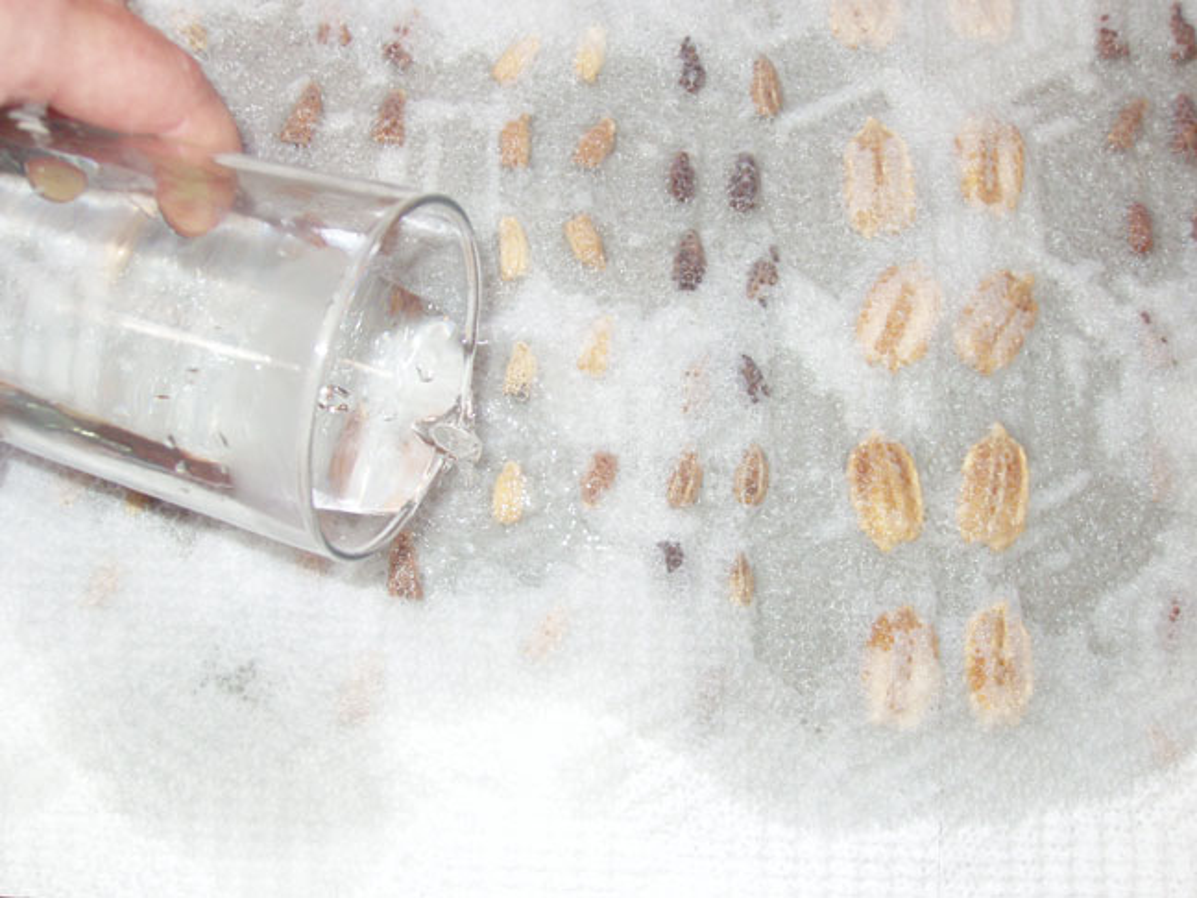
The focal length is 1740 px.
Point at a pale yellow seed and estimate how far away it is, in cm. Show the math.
Pixel: (998, 666)
Edge pixels: (994, 605), (1002, 725)
Apparent size = √((1002 − 994)² + (725 − 605)²) = 120 px
Real size ≈ 1.5 cm
Distance = focal length × real size / apparent size = 1740 × 1.5 / 120 = 21.8 cm
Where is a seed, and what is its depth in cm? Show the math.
Pixel: (994, 492)
Edge pixels: (989, 546), (1000, 425)
Apparent size = √((1000 − 989)² + (546 − 425)²) = 121 px
Real size ≈ 1.5 cm
Distance = focal length × real size / apparent size = 1740 × 1.5 / 121 = 21.6 cm
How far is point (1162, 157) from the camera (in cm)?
22.6
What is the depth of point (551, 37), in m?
0.227
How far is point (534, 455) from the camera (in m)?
0.220
